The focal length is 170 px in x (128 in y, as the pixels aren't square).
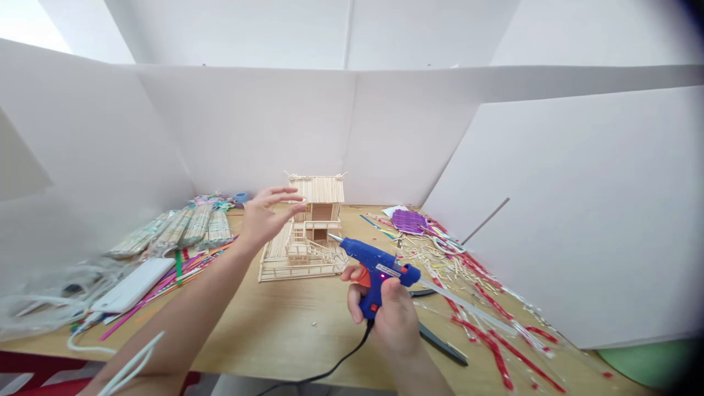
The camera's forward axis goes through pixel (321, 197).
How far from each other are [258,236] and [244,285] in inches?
11.43

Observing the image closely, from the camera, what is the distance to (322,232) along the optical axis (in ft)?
1.952

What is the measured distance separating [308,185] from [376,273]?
328mm

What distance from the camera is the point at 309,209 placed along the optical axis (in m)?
0.497

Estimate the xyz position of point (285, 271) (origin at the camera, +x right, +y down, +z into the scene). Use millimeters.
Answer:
(-93, 251, 440)

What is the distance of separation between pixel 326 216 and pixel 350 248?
379mm

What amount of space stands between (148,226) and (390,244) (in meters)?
0.808

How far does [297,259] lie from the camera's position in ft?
1.531

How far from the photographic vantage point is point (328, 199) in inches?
18.55

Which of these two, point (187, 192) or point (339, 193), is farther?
point (187, 192)

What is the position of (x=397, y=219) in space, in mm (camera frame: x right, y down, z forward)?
(308, 117, 692)

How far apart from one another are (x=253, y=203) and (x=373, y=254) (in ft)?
0.623

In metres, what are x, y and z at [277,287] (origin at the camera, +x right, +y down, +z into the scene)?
(-0.107, 0.294, 0.423)

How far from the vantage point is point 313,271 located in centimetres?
44.9

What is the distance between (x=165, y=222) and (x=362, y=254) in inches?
27.32

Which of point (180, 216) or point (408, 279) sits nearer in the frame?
point (408, 279)

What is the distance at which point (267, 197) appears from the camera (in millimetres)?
264

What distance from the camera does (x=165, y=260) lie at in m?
0.473

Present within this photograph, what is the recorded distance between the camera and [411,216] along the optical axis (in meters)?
0.711

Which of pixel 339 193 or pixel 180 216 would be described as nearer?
pixel 339 193

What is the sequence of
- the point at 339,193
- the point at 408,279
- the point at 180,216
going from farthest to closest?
1. the point at 180,216
2. the point at 339,193
3. the point at 408,279

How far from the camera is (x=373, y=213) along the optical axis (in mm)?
739

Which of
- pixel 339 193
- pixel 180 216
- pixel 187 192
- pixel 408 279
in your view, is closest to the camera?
pixel 408 279
